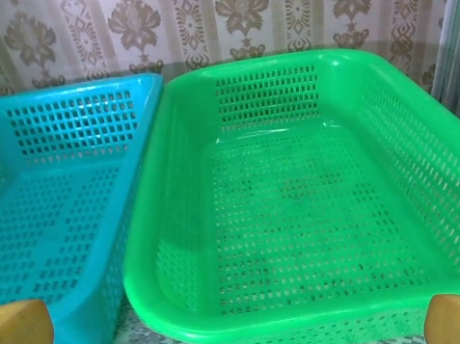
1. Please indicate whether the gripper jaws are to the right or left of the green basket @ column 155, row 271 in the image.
Right.
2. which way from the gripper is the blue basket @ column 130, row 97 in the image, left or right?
Left.
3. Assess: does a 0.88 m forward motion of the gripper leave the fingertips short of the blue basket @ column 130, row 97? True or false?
False.
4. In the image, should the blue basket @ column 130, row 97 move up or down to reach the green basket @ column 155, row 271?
Down.
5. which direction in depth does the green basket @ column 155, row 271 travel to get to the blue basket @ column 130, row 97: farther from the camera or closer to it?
Farther.
